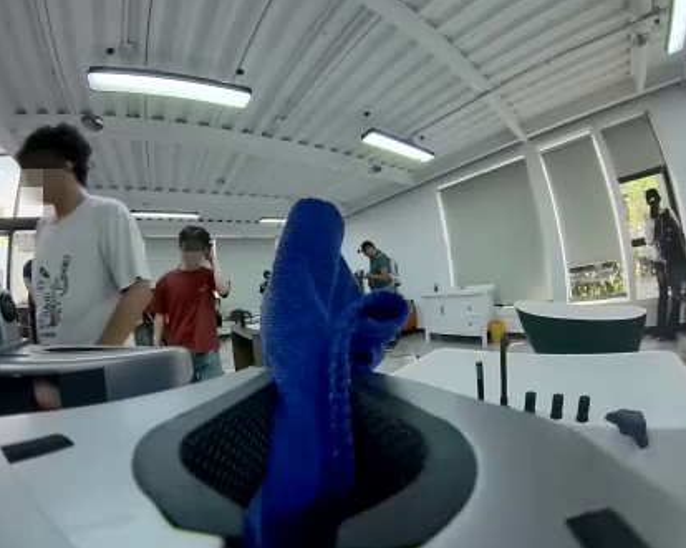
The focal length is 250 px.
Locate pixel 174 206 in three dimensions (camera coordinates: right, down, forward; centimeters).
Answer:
(-293.9, -116.0, 371.1)

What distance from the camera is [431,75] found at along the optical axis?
1.895 meters

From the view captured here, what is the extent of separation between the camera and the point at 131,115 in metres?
1.614

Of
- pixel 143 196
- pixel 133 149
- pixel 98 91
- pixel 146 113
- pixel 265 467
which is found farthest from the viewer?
pixel 143 196

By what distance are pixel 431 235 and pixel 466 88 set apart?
2481mm

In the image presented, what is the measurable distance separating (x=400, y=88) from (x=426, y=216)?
2.516 meters

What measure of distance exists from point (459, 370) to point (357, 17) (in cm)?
238.1

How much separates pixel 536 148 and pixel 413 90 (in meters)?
2.169

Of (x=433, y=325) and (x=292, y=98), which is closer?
(x=292, y=98)

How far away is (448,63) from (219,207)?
4.169m

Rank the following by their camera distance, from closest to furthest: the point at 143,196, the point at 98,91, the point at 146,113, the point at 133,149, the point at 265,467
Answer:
the point at 265,467
the point at 98,91
the point at 146,113
the point at 133,149
the point at 143,196

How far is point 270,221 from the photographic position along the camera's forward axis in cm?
482.0

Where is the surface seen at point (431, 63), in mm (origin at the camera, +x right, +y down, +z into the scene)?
(846, -1818, 1752)

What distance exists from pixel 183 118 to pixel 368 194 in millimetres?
3681

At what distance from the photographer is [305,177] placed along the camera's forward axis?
3.892 m

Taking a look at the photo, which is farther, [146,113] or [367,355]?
[146,113]

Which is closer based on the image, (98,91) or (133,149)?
(98,91)

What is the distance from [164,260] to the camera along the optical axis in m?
4.091

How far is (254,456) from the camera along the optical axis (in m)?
0.080

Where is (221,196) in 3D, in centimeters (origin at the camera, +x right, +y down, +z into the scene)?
(-210.0, -133.7, 389.3)

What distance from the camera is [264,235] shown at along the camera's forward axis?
5095 millimetres

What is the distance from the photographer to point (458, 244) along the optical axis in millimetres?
4039

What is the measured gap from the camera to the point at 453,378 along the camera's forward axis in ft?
4.174
